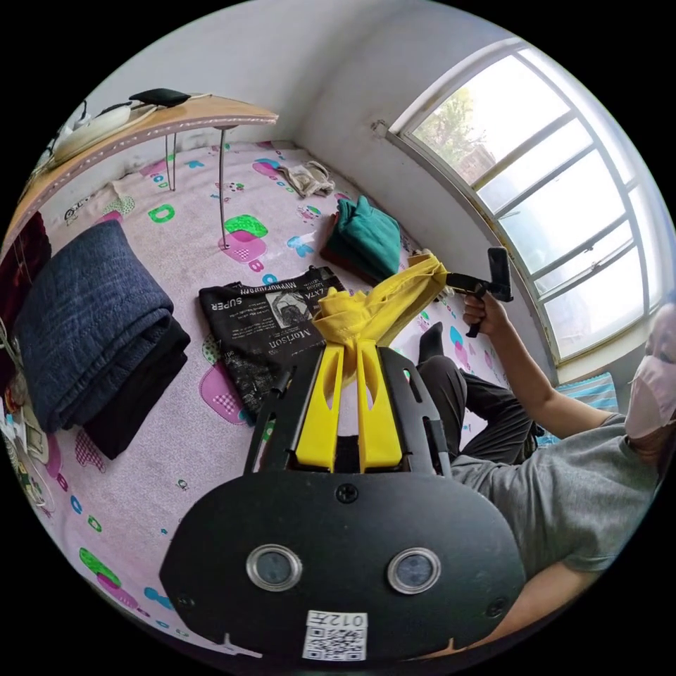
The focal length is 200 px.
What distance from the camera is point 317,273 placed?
680mm

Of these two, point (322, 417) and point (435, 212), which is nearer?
point (322, 417)

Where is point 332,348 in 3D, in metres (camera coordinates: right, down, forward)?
(-0.005, 0.003, 0.117)

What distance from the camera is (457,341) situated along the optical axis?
3.819ft

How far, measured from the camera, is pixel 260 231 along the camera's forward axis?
0.644 meters

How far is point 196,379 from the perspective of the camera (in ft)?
1.265

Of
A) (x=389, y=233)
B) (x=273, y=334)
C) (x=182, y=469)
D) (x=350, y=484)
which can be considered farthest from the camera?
(x=389, y=233)

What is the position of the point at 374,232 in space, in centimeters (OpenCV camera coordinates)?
(14.3, -45.2, 72.9)

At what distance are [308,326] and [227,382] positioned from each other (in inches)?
10.86

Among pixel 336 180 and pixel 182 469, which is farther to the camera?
pixel 336 180

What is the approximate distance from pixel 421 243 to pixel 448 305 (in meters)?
0.567

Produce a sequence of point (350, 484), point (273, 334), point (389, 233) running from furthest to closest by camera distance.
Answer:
point (389, 233)
point (273, 334)
point (350, 484)

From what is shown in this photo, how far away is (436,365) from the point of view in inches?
25.77

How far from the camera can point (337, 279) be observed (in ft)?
2.376

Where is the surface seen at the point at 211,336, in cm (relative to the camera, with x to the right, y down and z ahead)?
(-32.4, -1.7, 44.0)

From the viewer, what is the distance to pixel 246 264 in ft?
1.852

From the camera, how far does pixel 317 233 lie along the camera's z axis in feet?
2.668

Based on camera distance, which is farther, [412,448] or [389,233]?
[389,233]

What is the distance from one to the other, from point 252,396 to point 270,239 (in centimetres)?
55.7

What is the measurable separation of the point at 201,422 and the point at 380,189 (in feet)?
5.650

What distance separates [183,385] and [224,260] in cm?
39.0

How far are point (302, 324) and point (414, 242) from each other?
1.296 meters

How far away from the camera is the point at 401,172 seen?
1.064m
